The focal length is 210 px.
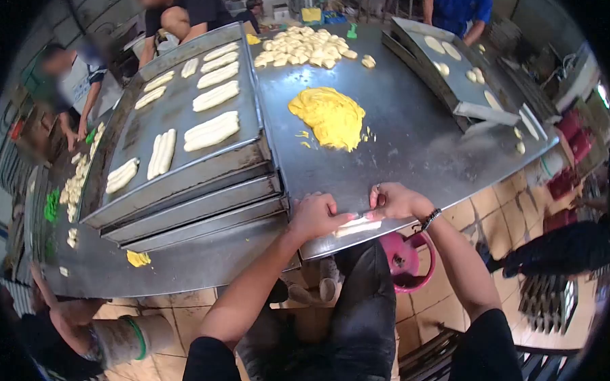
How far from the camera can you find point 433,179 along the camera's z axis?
1.493 ft

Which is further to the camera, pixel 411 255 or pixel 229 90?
pixel 411 255

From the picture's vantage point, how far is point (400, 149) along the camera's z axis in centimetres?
50.1

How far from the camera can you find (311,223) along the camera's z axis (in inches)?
13.51

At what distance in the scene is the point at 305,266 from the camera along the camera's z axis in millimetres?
1171

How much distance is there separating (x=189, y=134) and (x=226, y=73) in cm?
19.5

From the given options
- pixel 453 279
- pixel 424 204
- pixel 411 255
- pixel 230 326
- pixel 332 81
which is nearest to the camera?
pixel 230 326

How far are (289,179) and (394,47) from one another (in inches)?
29.82

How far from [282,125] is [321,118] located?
0.103 m

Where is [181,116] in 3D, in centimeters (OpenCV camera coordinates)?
(-26.5, -16.1, 37.0)

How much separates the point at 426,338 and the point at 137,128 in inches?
68.63

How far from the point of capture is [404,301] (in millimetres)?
1062

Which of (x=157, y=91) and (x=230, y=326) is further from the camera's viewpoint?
(x=157, y=91)

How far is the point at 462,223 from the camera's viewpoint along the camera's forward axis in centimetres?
123.1

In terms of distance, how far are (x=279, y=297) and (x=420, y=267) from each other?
655mm

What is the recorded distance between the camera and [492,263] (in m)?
1.033

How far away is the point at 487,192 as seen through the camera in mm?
1386

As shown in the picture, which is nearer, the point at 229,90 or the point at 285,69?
the point at 229,90

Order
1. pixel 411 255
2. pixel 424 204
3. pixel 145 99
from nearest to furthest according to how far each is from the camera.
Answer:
pixel 424 204 < pixel 145 99 < pixel 411 255

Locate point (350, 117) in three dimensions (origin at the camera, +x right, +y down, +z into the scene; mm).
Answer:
(120, -193, 519)

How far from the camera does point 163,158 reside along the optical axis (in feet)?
0.956

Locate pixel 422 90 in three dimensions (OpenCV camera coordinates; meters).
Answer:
(0.418, -0.355, 0.590)

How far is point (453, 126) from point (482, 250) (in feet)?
4.003
